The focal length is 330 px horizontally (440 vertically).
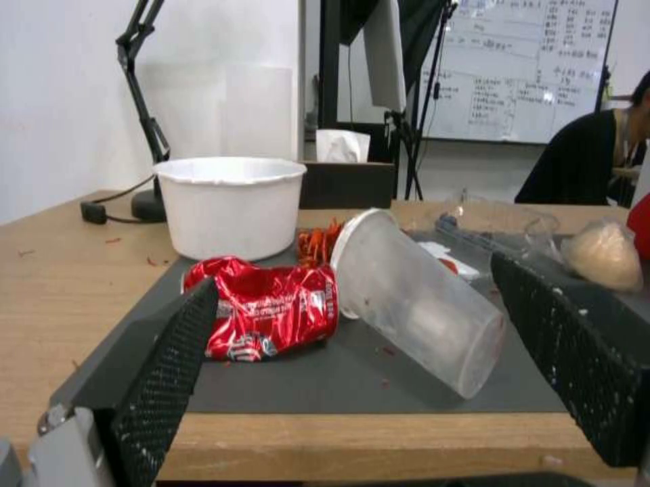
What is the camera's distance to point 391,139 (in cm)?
229.4

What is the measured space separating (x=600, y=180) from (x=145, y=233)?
6.341 feet

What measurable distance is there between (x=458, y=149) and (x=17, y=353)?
9.458 feet

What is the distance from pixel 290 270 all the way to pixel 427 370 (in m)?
0.13

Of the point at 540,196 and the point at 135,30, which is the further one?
the point at 540,196

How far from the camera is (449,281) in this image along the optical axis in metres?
0.26

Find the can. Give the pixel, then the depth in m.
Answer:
(271,311), 0.282 m

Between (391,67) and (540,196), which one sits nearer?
(391,67)

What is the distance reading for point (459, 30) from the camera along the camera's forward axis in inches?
93.10

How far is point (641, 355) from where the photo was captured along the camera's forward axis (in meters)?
0.07

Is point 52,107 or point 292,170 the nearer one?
point 292,170

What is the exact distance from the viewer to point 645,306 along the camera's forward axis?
396 mm

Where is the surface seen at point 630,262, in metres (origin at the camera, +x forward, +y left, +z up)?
(0.414, -0.390, -0.014)

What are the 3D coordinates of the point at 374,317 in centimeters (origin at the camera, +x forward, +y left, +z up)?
(28.3, -4.3, -4.5)

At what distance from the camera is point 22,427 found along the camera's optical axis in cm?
22.0

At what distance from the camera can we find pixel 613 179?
1.54 metres

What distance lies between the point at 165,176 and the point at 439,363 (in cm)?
36.0

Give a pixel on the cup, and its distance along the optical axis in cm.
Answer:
(413,305), 25.5 cm

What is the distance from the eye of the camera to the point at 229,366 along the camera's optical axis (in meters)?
0.27
